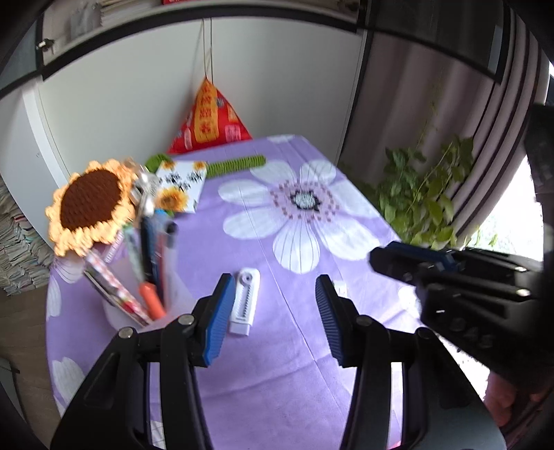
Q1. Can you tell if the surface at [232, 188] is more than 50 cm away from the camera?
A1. Nope

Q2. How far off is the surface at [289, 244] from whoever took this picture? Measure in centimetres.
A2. I'd estimate 28.3 cm.

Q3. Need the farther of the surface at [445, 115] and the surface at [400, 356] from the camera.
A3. Farther: the surface at [445, 115]

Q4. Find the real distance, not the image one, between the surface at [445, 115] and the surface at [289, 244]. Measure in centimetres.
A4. Somewhere around 62.8 cm.

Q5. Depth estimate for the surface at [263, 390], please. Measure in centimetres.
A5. The surface at [263, 390] sits about 16.4 cm away.

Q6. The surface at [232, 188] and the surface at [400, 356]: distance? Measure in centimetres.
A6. Estimated: 33.1 cm.

